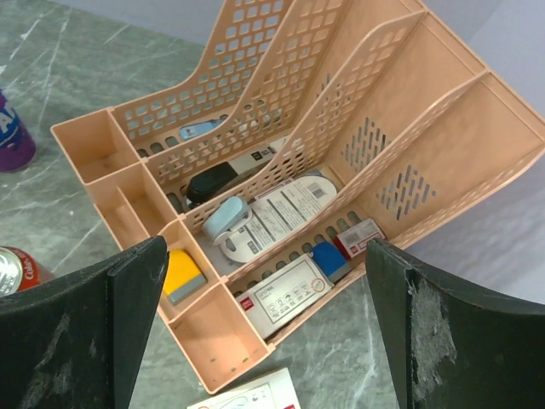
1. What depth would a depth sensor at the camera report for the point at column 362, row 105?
~0.417 m
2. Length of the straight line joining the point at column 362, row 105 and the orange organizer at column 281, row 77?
~0.106 m
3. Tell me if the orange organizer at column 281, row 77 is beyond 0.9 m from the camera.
No
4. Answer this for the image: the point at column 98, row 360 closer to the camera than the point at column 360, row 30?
Yes
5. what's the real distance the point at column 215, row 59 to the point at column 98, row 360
~0.409 m
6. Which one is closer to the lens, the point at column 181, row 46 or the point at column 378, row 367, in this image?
The point at column 378, row 367
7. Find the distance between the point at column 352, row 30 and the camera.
~0.380 m
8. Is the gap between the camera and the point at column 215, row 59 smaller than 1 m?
Yes
